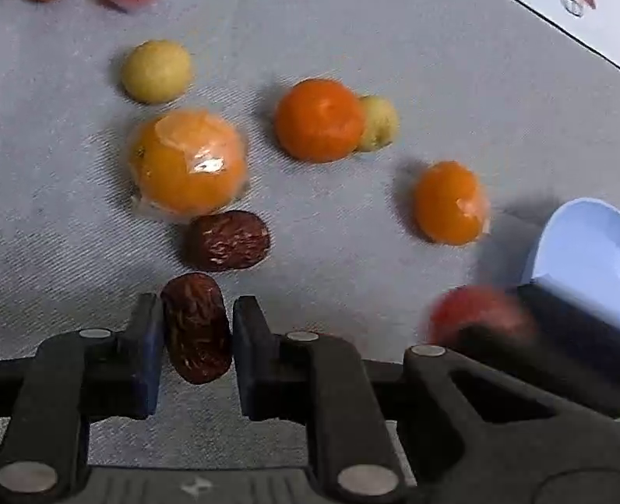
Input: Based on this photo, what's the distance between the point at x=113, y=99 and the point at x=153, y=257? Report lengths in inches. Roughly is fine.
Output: 3
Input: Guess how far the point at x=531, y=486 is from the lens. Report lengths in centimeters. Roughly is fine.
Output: 6
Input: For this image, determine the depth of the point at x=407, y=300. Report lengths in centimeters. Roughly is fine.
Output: 26
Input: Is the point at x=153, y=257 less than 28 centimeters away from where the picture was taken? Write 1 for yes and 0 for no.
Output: 1
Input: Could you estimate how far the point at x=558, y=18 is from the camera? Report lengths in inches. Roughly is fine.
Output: 18
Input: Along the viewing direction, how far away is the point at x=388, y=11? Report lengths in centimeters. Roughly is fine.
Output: 33
